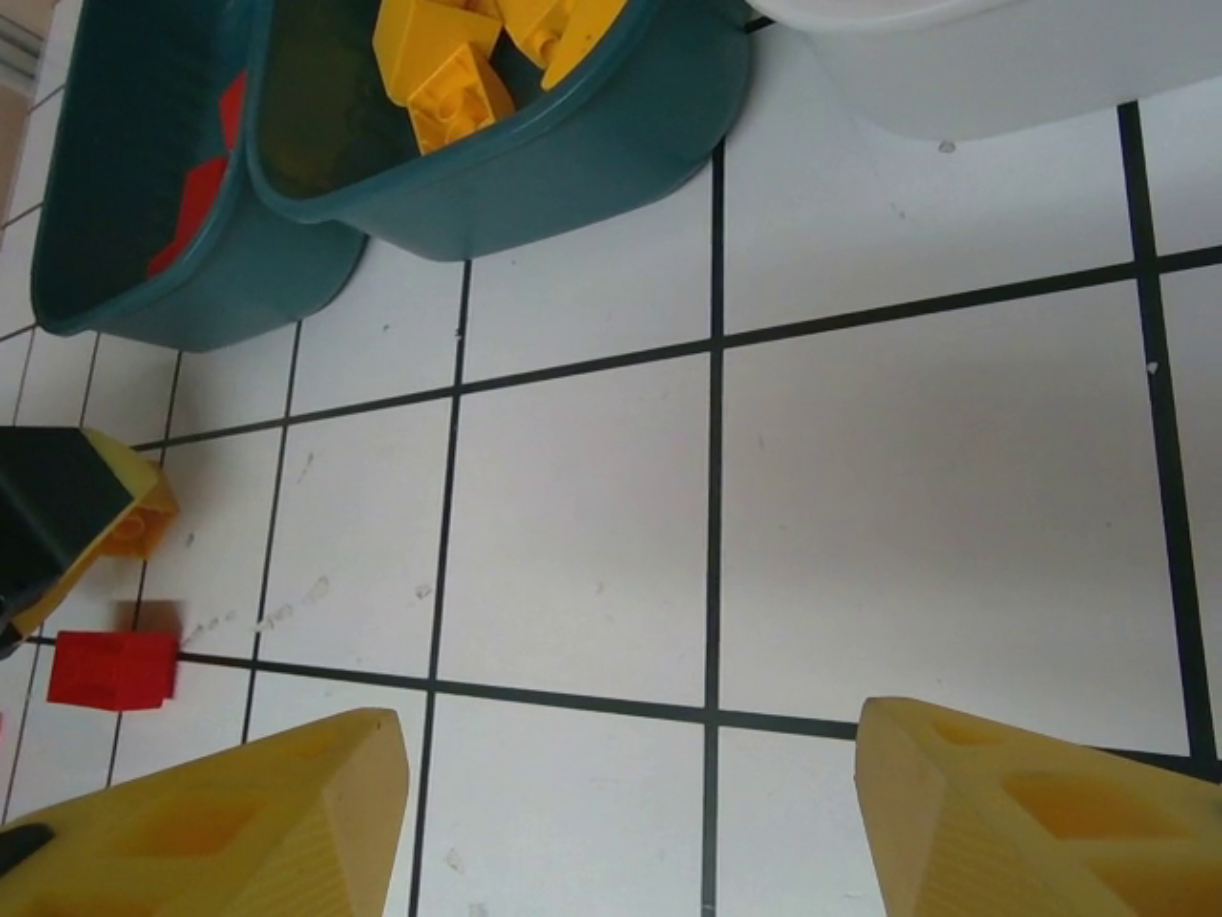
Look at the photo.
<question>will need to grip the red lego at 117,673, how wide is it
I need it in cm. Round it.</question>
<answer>3</answer>
